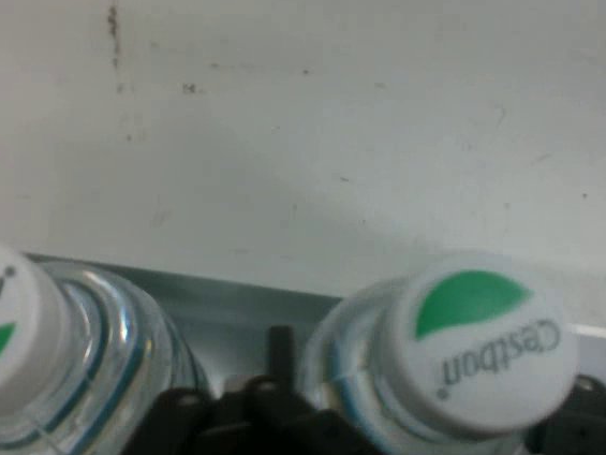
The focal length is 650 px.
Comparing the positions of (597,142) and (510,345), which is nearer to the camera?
(510,345)

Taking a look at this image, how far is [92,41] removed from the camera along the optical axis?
35.6cm

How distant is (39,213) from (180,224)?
0.230 ft

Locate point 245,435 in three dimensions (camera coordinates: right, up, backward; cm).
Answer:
(-1.1, -4.0, -12.5)

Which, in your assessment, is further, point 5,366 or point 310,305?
point 310,305

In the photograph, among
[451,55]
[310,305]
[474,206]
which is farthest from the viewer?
[451,55]

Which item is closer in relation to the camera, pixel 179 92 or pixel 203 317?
pixel 203 317

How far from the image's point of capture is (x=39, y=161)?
0.33 meters

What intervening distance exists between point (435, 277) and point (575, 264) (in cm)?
21.8

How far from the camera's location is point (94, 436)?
0.15 metres

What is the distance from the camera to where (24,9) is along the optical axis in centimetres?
36.3

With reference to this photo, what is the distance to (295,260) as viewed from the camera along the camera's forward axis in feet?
1.03

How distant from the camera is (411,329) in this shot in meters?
0.12

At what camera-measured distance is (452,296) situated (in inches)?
4.80

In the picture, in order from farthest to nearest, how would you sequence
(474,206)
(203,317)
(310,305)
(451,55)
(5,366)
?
(451,55)
(474,206)
(203,317)
(310,305)
(5,366)

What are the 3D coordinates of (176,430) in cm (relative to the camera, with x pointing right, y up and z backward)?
(-2.3, -3.6, -11.5)

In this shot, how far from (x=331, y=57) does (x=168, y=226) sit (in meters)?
0.13

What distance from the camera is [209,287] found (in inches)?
9.86

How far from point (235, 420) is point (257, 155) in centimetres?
22.0

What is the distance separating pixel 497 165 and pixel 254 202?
125mm

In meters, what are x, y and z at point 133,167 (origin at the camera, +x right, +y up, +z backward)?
(-0.086, 0.030, -0.330)

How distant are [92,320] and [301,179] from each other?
19.8 cm

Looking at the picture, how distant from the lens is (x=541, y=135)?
34.1cm
